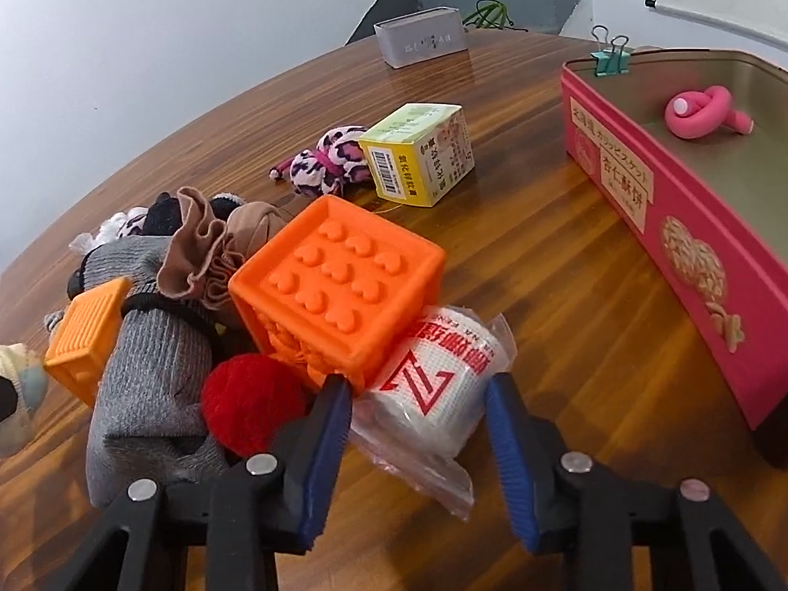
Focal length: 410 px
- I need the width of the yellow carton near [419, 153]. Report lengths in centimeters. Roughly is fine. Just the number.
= 6
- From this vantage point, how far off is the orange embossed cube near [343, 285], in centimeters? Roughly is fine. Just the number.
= 12
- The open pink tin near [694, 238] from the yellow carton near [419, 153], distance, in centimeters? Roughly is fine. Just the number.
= 15
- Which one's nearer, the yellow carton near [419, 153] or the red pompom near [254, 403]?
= red pompom
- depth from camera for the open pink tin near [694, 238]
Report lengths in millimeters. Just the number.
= 127
